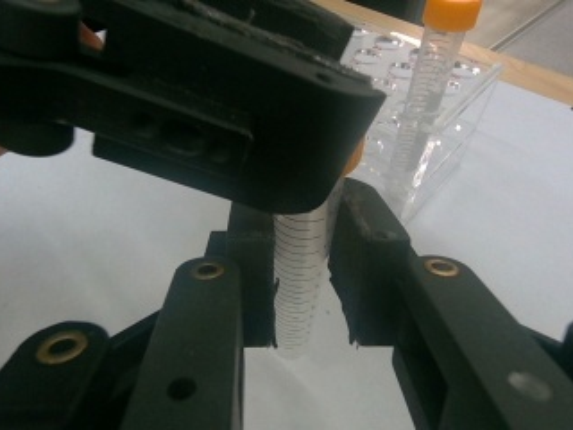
Q: Where along the depth axis is the spot at (475, 70), counting from the camera? Tell me briefly.
A: Somewhere near 21.9 centimeters.
Q: Where along the depth axis is the spot at (462, 137), counting from the camera? Tell me briefly.
A: Somewhere near 28.7 centimeters.
Q: Where along the depth axis is the spot at (446, 189), counting from the camera? Tell me briefly.
A: Somewhere near 25.7 centimeters.
Q: Where along the depth axis is the spot at (414, 181), counting from the camera? Tell me briefly.
A: Somewhere near 21.1 centimeters.
